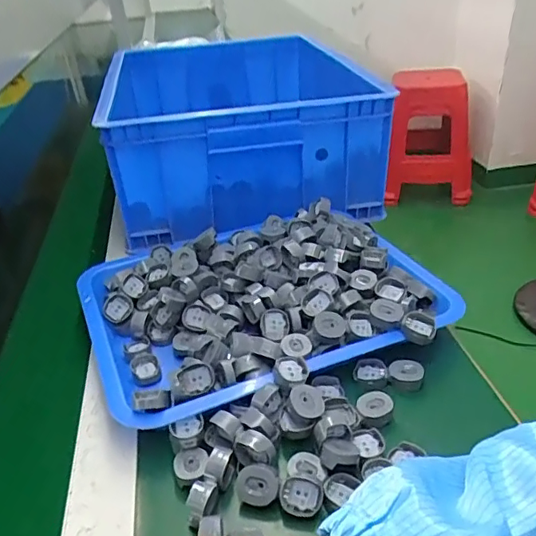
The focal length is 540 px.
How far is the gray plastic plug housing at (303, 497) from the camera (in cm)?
36.4
